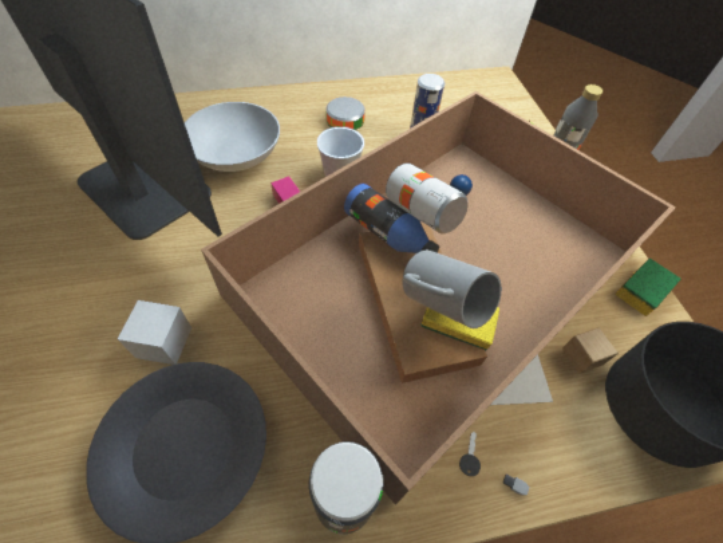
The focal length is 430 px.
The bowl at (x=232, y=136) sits 90.2cm from the camera.
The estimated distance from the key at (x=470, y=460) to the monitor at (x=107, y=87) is 69.7cm.
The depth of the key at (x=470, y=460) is 55.9cm.
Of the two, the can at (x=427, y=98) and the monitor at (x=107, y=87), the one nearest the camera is the monitor.
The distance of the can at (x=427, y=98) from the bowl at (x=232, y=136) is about 40.9cm.
